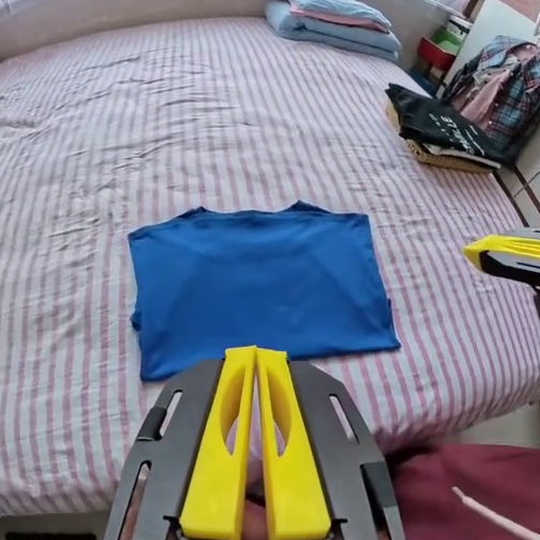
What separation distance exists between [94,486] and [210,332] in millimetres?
371

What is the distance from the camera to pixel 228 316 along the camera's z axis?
1.896 feet

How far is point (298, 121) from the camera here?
3.148 feet

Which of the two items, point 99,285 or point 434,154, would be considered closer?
point 99,285

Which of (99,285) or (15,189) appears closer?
(99,285)

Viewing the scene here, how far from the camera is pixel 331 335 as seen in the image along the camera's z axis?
0.58 m

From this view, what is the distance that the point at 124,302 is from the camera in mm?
572

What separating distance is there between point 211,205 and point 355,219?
1.164ft

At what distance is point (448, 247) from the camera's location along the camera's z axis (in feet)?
2.55

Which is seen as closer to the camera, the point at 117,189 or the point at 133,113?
the point at 117,189

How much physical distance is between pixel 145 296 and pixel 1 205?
0.58 meters

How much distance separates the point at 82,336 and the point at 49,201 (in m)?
0.43

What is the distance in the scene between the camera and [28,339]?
1.627ft

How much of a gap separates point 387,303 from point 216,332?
38.0 centimetres

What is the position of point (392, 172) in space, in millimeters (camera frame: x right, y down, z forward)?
(380, -320, 907)

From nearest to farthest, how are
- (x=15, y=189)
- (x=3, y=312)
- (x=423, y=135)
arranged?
1. (x=3, y=312)
2. (x=15, y=189)
3. (x=423, y=135)

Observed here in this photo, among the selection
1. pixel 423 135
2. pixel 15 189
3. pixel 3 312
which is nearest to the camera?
pixel 3 312

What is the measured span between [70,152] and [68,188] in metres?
0.17

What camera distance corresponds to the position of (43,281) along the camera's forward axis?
22.24 inches

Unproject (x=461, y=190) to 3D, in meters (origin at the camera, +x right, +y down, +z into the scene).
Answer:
(0.650, -0.305, 0.926)

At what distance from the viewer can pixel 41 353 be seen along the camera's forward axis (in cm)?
48.8

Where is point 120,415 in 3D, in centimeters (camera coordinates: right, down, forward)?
(-27.5, 25.3, 45.4)

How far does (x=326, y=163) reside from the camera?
2.851 feet
